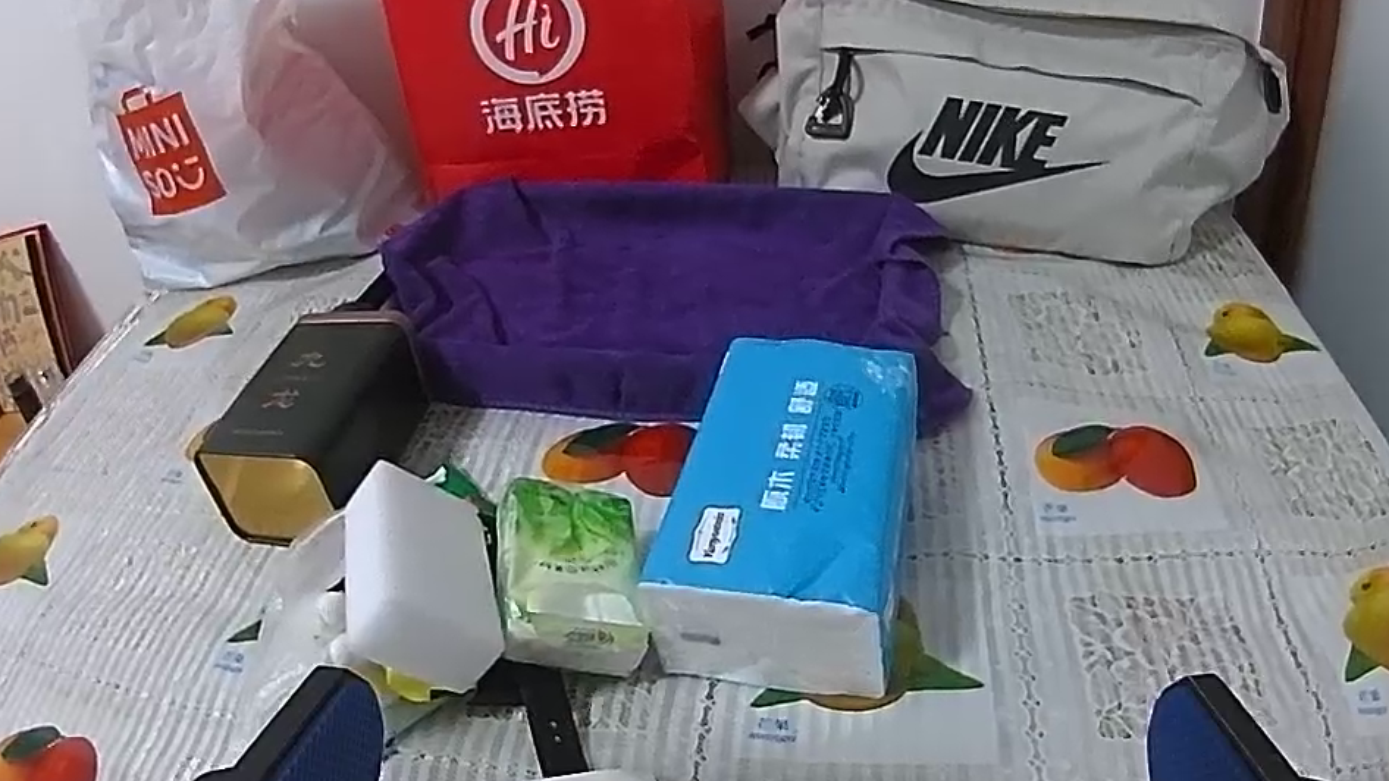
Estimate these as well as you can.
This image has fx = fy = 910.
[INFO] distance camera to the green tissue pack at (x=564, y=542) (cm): 35
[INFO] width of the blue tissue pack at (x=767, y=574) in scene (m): 0.09
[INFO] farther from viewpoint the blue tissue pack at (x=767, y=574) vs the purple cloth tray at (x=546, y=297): purple cloth tray
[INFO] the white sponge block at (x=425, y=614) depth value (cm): 28
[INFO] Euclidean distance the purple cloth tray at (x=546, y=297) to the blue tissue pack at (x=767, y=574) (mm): 324
